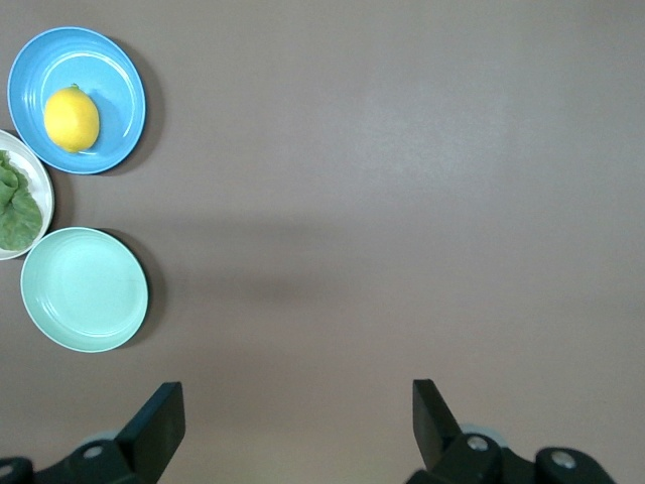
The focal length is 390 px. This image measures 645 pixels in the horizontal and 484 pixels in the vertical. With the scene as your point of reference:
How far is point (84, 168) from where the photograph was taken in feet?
1.860

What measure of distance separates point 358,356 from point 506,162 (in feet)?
1.188

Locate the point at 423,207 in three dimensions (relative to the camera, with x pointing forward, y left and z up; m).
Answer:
(0.568, -0.144, 0.053)

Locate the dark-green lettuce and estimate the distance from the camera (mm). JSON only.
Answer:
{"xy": [15, 213], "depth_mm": 579}

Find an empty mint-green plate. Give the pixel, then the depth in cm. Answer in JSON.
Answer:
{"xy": [84, 290], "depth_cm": 61.2}

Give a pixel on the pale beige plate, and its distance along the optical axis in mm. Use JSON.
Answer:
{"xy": [43, 191], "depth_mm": 581}

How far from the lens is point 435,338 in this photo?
0.601m

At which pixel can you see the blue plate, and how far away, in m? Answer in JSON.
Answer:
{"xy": [114, 96], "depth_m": 0.559}

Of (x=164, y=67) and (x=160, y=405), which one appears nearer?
(x=160, y=405)

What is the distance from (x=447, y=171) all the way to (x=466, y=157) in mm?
32

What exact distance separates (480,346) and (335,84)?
447mm

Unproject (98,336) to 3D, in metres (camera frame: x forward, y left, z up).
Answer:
(0.620, 0.363, -0.149)

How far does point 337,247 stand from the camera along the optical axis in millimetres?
585

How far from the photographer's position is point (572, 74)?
52.7 cm

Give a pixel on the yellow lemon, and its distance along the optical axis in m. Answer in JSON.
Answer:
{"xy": [72, 120], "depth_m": 0.514}

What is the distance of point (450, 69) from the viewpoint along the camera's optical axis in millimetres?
534

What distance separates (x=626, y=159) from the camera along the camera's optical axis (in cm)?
54.2

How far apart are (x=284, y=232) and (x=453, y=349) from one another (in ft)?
1.036

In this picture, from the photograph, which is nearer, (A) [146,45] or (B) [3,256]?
(A) [146,45]

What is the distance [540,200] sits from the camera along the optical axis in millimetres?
558

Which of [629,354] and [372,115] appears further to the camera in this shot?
[629,354]

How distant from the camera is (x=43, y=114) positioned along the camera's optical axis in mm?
564
